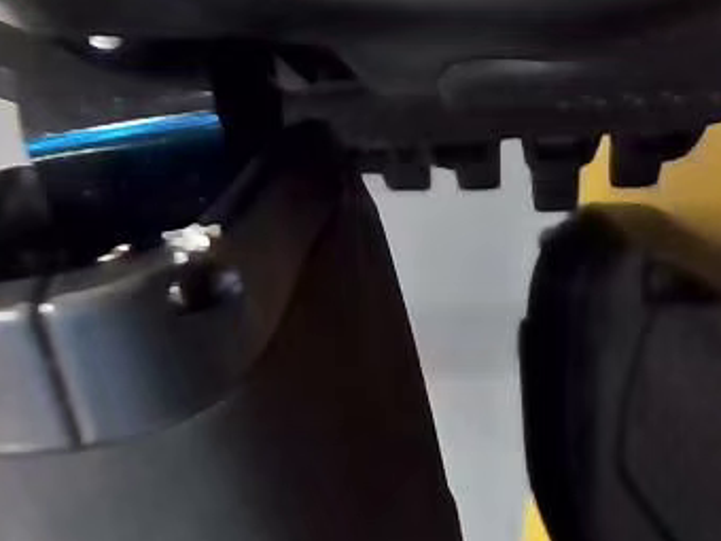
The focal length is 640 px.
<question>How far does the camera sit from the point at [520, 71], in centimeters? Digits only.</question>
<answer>6.3</answer>
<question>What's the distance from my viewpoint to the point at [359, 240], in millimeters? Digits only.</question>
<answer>75</answer>
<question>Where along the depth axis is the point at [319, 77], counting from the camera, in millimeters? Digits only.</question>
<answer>73</answer>
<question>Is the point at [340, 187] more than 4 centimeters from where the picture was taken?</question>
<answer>Yes</answer>
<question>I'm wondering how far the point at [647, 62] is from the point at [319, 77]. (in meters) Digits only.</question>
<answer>0.036</answer>
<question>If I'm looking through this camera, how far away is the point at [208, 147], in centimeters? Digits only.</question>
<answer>6.5</answer>
